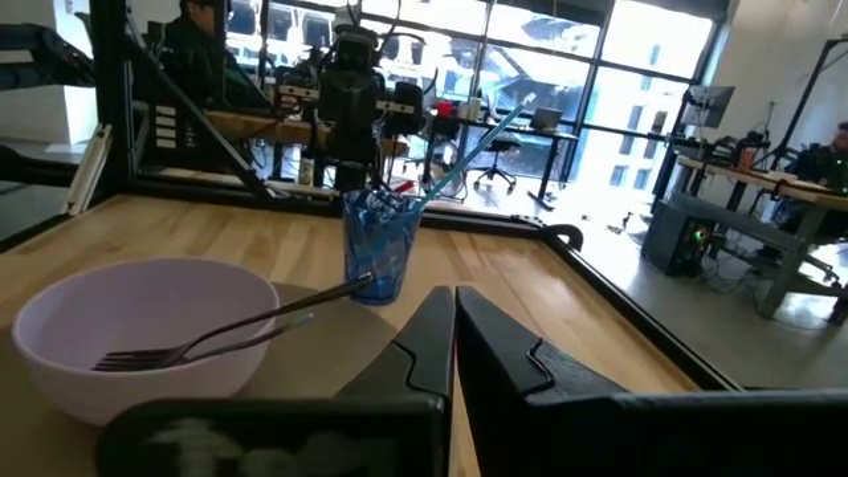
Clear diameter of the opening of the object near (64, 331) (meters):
0.142 metres
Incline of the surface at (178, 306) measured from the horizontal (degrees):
62°
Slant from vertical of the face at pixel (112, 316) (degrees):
23°
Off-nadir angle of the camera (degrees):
70°
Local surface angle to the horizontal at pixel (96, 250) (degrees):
0°
